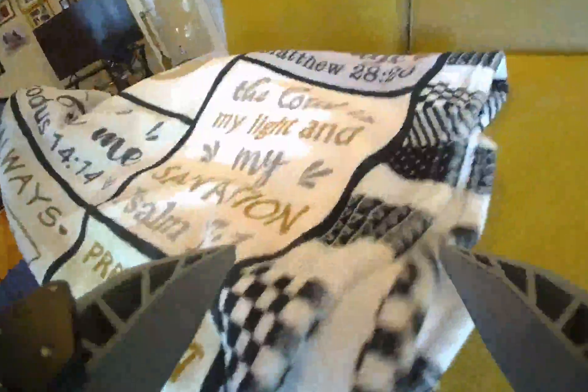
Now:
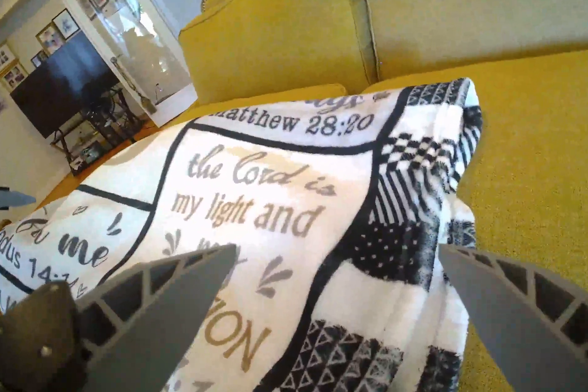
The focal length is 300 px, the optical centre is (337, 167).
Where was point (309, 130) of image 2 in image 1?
[352, 75]
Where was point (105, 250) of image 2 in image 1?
[139, 152]
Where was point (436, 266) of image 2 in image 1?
[463, 173]
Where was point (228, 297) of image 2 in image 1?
[268, 190]
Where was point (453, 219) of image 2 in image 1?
[479, 145]
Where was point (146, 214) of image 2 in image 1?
[186, 127]
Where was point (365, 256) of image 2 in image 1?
[399, 165]
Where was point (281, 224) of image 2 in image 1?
[325, 135]
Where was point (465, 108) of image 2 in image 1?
[495, 79]
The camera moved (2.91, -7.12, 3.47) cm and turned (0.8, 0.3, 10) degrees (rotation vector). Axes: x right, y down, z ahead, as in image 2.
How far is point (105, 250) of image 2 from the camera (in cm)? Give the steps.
In image 1: (139, 152)
Lens distortion: too large to triangulate
Estimated depth ≈ 33.1 cm
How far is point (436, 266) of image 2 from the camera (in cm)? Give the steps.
In image 1: (463, 173)
Lens distortion: small
Corrected for the turn = (463, 173) rotated by (-0.8, -0.3, -10) degrees = (461, 155)
Shift in y = 155 - 266 = -111 px
Pixels from centre = 155 - 167 = -12 px
Depth = (focal length × move down - pixels from centre × move ahead) / shift = (300 × (-7.12) - (-12) × 3.47) / (-111) = (-2136 - (-41.64)) / (-111) = -2094.36 / (-111) = 18.9 cm
